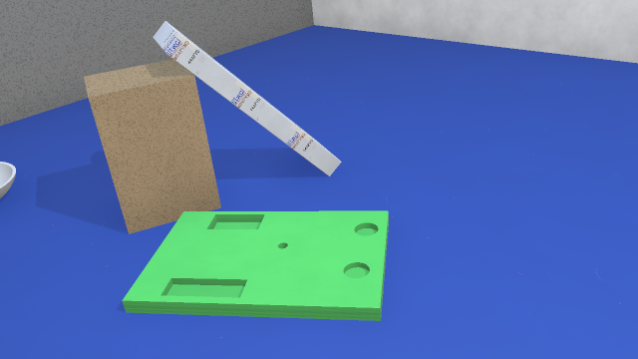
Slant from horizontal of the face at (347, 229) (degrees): 0
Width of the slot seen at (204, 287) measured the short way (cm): 2
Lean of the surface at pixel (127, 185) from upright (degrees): 0
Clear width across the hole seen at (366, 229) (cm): 2
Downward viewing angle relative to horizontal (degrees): 27
